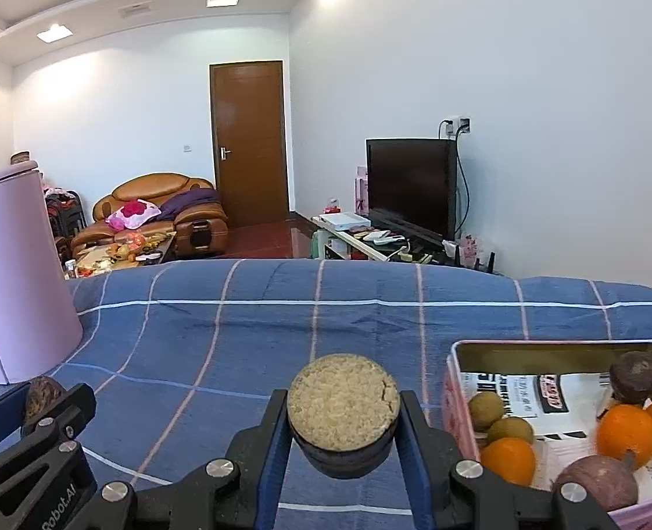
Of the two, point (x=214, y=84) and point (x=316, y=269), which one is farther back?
Point (x=214, y=84)
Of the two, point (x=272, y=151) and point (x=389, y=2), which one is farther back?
Point (x=272, y=151)
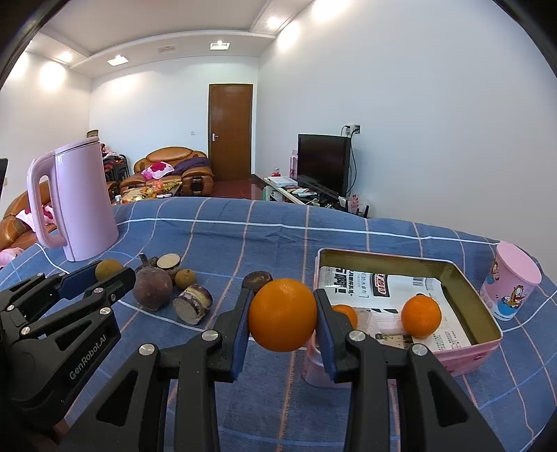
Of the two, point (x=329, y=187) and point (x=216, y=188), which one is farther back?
Point (x=216, y=188)
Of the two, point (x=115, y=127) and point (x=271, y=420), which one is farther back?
Point (x=115, y=127)
